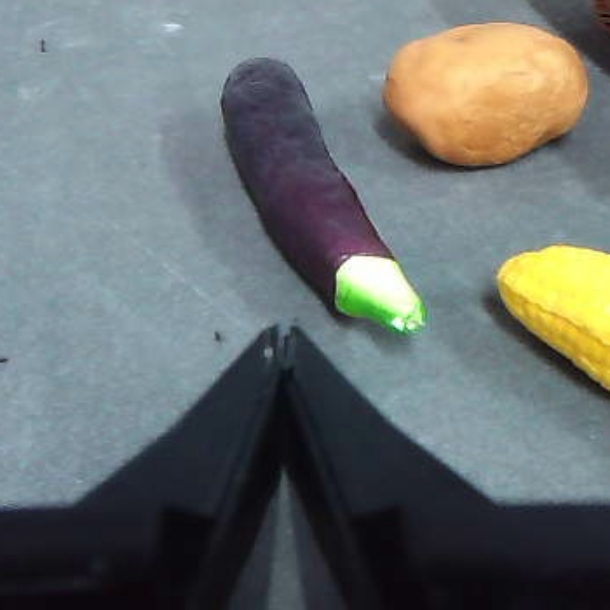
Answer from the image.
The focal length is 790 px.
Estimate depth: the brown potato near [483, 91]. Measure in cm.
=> Its depth is about 33.2 cm.
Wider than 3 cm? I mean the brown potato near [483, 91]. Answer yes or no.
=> Yes
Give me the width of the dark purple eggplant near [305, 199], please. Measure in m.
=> I'd estimate 0.037 m.
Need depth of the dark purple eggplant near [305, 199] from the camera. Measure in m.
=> Depth: 0.288 m.
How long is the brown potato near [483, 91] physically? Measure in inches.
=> 3.5 in end to end.
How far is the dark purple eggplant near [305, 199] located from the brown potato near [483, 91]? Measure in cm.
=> Somewhere around 9.9 cm.
